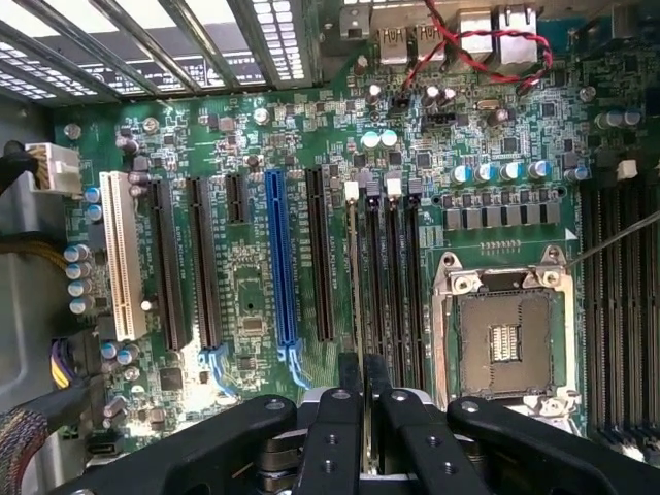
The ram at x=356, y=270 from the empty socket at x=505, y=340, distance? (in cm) approx 9.1 cm
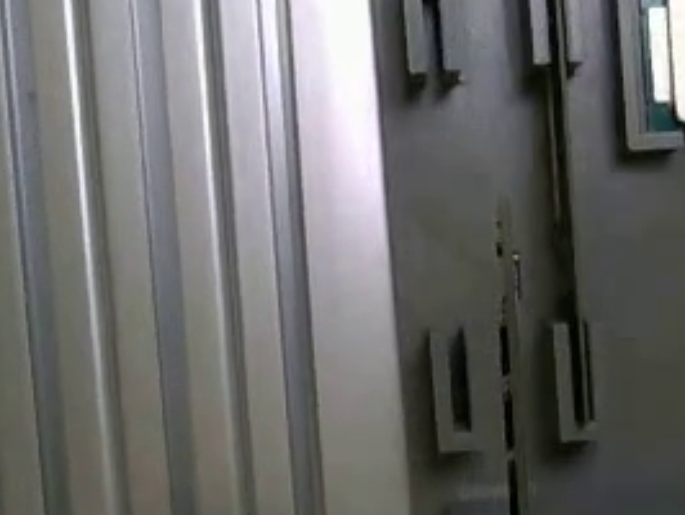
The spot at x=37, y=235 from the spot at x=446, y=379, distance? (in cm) approx 13.7 cm
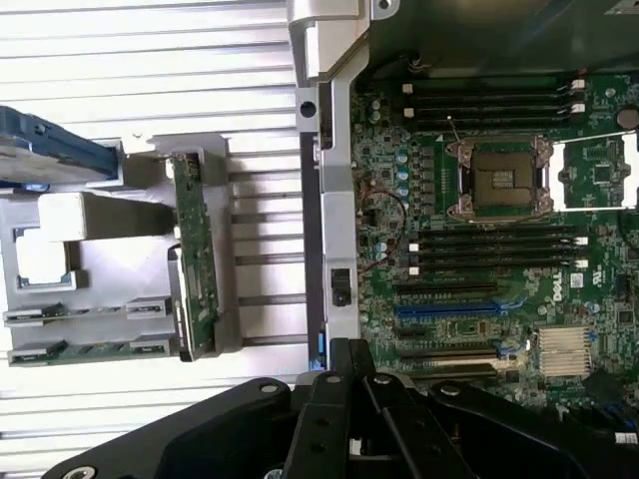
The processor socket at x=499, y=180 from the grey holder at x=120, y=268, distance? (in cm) approx 36.1 cm
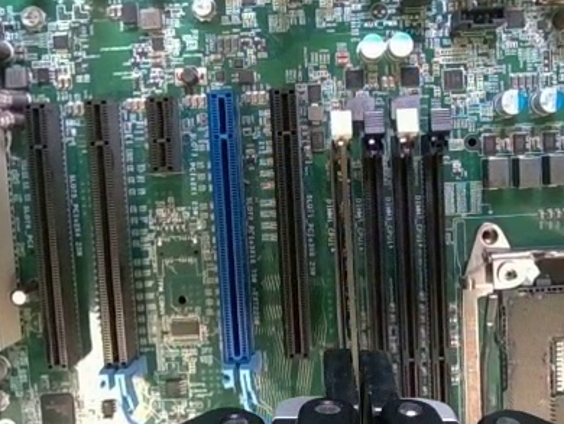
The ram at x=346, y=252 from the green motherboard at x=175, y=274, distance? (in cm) approx 6.0 cm
